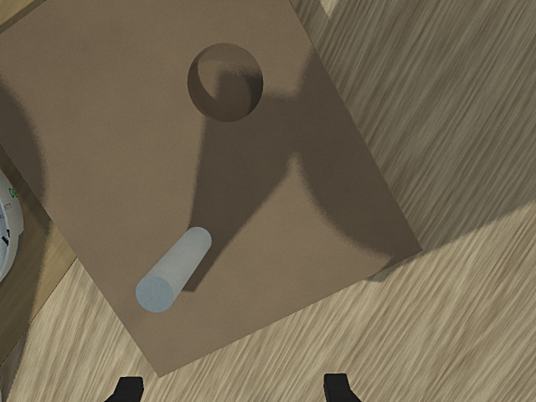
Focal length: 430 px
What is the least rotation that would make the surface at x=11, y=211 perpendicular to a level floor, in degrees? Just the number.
9
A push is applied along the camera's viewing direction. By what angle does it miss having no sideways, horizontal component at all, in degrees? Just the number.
14
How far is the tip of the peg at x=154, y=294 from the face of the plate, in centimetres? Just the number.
5
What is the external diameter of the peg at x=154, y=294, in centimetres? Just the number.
1
